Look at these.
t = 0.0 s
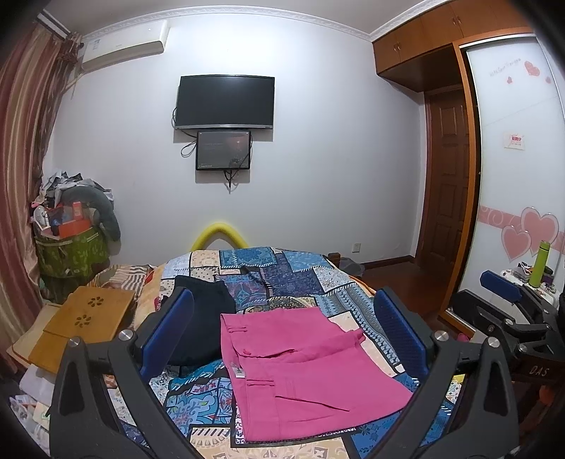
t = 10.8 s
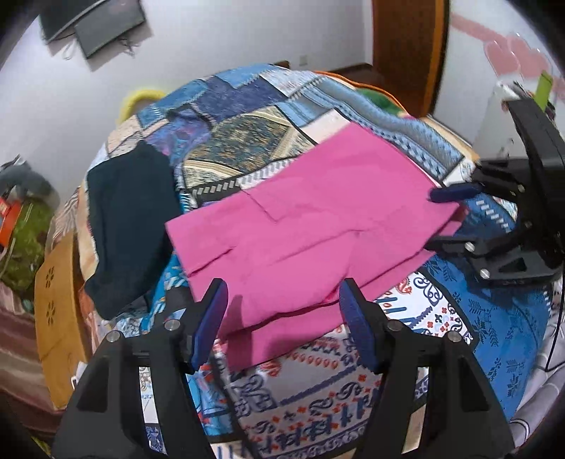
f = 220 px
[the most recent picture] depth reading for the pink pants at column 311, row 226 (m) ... 0.2
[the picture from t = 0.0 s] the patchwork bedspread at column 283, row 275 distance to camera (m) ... 0.9
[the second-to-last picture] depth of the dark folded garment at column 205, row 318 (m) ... 0.5
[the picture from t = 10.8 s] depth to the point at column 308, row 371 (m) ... 0.1
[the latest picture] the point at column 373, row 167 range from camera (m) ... 0.3
